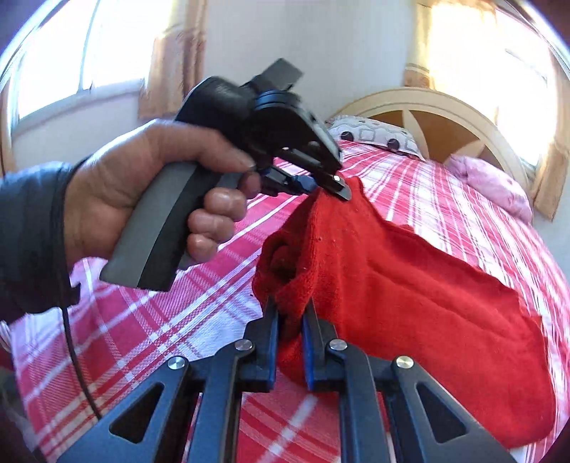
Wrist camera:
(1) Estimate the camera's range to the surface at (316, 415). (in centimeters) Leave out the unit.
Solution: 11.3
(2) distance from camera to the surface at (322, 99)? (in centimeters) Leave out the unit.
Solution: 159.1
(3) How much distance separates the camera from the surface at (177, 250)? (in centimeters) Leave out the unit.
Solution: 10.5
(4) Give me the range from the camera to the surface at (234, 313). (in centimeters) Leave out the unit.
Solution: 17.6
(5) Determine whether the surface at (309, 132) is located at a distance greater than 8.7 cm from the camera. Answer yes or no.
Solution: yes
